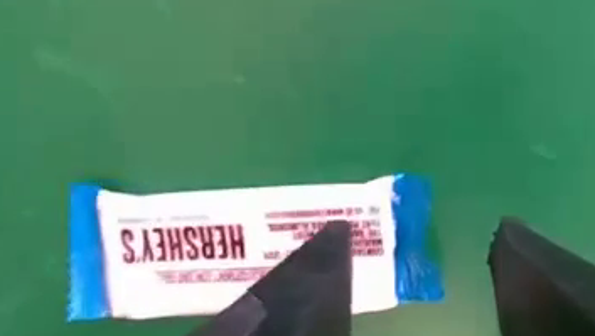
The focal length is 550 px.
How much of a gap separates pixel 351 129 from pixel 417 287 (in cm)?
4.3

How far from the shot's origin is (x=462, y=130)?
0.413 ft

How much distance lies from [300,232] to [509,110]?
0.06 metres

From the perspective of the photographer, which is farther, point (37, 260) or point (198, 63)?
point (37, 260)

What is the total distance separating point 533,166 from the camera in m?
0.12

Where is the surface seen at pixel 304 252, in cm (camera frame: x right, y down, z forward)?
(0.1, 1.3, 8.8)

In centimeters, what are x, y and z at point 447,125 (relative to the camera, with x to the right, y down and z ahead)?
(3.6, -1.0, 12.7)

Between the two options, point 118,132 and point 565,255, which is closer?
point 565,255

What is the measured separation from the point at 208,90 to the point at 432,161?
0.187 feet

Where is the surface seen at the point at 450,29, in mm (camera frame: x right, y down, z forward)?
(35, -32, 121)

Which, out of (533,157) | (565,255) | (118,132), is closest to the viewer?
(565,255)

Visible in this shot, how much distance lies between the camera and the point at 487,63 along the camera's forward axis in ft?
0.40

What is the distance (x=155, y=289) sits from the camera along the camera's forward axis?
0.495ft

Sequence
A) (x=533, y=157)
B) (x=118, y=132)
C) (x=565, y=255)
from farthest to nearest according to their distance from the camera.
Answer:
(x=118, y=132)
(x=533, y=157)
(x=565, y=255)

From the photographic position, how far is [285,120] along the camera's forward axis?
135 millimetres

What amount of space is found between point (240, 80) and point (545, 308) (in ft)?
0.29

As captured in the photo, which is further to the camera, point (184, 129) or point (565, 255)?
point (184, 129)

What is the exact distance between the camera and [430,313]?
0.14 metres

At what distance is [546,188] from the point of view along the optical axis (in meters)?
0.12

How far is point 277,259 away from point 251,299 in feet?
0.23

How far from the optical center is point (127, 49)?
0.457ft

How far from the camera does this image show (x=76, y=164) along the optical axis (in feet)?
0.49
